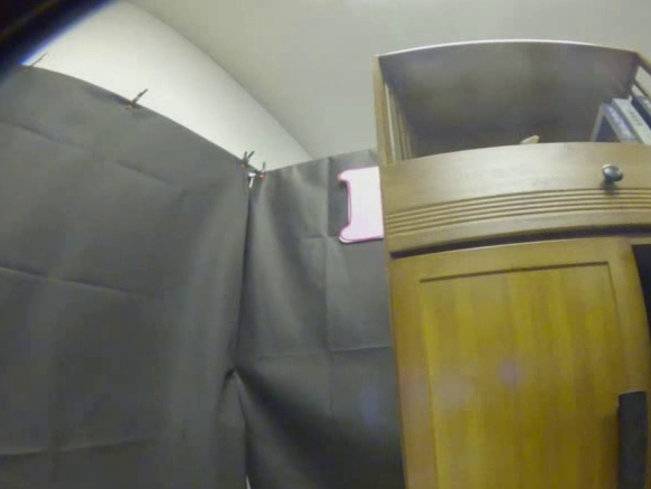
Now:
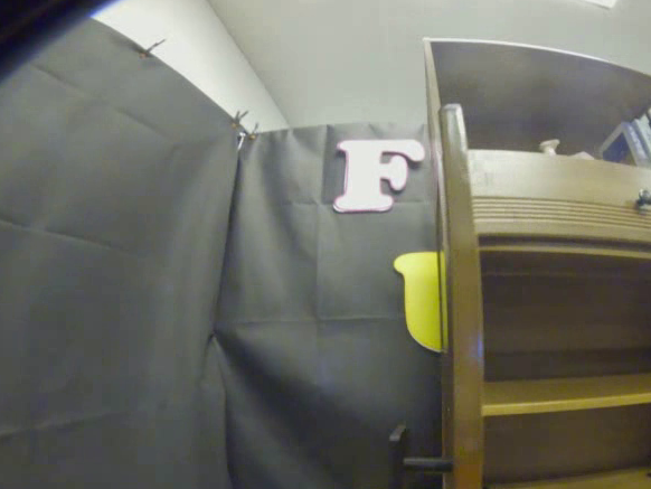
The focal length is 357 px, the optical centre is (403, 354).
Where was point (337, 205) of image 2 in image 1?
[342, 236]
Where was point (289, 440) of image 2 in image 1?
[309, 469]
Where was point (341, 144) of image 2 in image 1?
[343, 175]
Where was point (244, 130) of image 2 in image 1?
[253, 170]
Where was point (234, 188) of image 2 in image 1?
[246, 228]
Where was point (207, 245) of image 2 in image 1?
[222, 285]
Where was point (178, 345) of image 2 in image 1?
[196, 379]
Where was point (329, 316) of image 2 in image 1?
[340, 345]
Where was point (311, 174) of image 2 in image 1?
[317, 207]
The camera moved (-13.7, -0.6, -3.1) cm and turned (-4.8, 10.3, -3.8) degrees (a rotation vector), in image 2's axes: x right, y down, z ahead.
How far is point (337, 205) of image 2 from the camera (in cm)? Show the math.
Same point in image 1: (342, 236)
Lens distortion: too large to triangulate
Estimated depth ≈ 99.1 cm
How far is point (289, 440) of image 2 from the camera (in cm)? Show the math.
Same point in image 1: (309, 469)
Lens distortion: too large to triangulate
Estimated depth ≈ 94.6 cm
